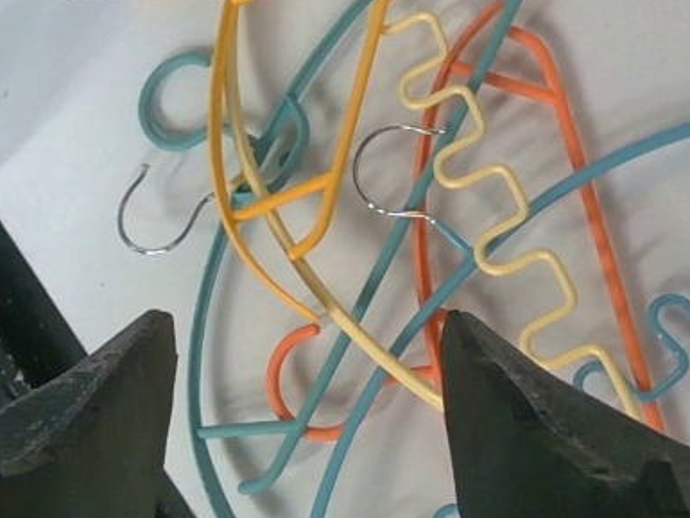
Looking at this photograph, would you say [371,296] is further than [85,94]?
No

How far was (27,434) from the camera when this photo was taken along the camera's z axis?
0.09 meters

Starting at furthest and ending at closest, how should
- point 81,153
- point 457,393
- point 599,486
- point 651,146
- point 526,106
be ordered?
point 81,153, point 526,106, point 651,146, point 457,393, point 599,486

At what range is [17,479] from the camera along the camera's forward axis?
7.1cm

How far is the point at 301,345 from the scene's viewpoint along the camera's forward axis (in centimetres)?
42.0

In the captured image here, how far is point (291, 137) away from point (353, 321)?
11.9 cm

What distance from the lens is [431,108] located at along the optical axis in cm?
41.1

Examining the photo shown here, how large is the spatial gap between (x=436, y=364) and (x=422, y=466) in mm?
53

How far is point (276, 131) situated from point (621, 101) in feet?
0.60

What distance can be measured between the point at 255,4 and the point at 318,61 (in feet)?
0.19

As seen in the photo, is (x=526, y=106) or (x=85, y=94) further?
(x=85, y=94)

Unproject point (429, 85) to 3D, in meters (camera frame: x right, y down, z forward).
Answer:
(0.046, -0.095, 0.422)

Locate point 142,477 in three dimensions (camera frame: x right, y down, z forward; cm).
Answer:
(-3.1, 3.3, 11.8)

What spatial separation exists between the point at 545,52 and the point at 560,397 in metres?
0.34

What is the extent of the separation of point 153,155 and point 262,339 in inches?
5.09

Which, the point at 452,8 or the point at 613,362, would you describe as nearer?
the point at 613,362

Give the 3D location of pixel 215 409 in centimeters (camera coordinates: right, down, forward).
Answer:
(-7.2, 8.3, 42.7)

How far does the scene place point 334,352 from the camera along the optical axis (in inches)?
15.85

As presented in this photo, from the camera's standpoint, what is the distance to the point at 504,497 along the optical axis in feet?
0.34

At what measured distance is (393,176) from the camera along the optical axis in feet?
1.38

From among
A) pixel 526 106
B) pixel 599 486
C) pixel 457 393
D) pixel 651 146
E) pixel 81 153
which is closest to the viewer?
pixel 599 486

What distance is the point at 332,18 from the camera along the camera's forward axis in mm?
440

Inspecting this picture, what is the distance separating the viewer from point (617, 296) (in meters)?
0.38
